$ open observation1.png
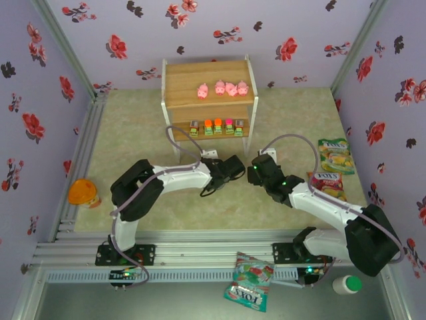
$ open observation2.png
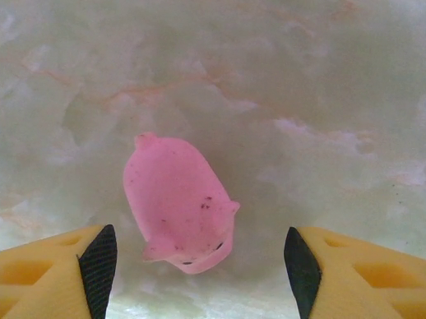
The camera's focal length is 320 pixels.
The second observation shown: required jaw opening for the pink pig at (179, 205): 1.4 in.
